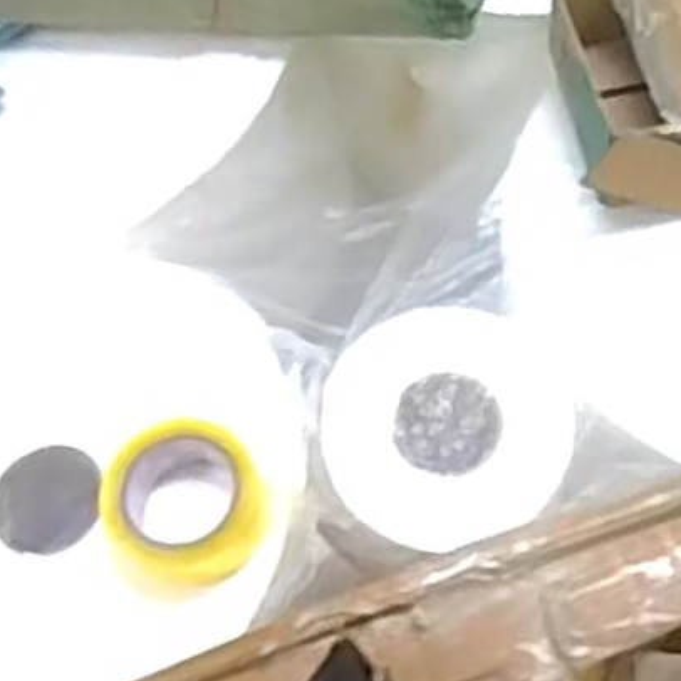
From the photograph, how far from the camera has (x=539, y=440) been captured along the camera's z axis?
97.6 cm

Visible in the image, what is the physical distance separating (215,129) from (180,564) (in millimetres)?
380

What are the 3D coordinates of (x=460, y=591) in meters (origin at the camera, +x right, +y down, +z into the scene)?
(0.054, 0.113, 0.588)

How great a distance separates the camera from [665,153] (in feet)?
3.120

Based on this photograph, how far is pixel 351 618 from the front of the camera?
58.0 centimetres

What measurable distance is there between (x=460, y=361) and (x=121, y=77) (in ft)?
1.317

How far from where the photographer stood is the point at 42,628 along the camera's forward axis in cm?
95.8

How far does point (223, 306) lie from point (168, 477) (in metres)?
0.142

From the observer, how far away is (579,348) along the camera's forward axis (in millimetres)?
1020

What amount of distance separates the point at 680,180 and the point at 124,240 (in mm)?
448

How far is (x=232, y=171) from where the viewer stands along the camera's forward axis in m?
1.148

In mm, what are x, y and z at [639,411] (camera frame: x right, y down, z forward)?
(229, 55, 981)

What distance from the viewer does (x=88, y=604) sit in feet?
3.113

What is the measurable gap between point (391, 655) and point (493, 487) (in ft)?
1.264

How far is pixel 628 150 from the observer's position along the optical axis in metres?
0.949

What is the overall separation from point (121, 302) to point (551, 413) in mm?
349

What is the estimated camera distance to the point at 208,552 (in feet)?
3.105

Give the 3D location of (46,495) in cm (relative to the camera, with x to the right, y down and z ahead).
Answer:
(-21.2, 11.2, 98.3)
